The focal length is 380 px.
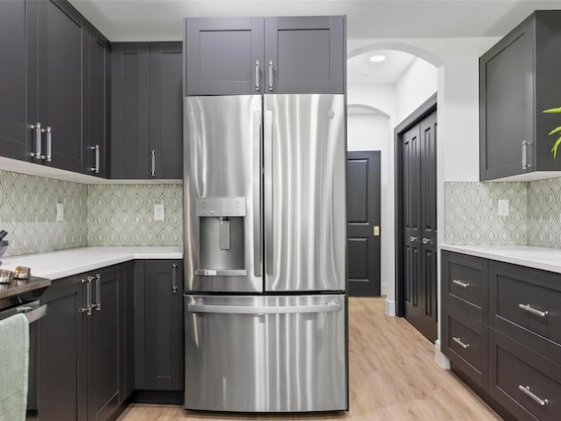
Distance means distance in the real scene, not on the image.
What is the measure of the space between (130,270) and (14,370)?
1226mm

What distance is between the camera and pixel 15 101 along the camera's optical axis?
5.54ft

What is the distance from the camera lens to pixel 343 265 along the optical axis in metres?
2.22

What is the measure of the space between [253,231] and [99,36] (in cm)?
166

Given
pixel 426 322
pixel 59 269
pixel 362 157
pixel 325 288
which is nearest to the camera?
pixel 59 269

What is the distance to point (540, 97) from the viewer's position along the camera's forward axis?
2.23m

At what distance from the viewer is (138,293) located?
94.2 inches

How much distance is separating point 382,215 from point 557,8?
11.3ft

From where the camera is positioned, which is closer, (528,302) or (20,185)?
(528,302)

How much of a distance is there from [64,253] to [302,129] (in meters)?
1.66

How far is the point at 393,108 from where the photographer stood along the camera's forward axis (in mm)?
4731

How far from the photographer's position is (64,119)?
6.91 feet

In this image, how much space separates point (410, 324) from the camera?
13.6 ft

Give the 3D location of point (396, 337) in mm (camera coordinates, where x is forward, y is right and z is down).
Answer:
(3735, 1137, 1242)

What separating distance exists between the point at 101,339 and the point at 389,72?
12.7ft

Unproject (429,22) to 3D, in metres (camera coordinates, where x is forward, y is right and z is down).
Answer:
(2.72, 1.06, -1.34)

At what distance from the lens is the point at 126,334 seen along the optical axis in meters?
2.31

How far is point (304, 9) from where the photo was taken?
2590 mm

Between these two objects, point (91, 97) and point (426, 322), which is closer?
point (91, 97)

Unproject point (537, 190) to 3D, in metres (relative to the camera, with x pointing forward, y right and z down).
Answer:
(2.79, 1.88, -0.15)

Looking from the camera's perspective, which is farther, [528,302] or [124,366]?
[124,366]

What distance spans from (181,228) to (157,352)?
3.10 feet

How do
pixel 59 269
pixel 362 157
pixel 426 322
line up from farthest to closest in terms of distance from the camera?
pixel 362 157 > pixel 426 322 > pixel 59 269
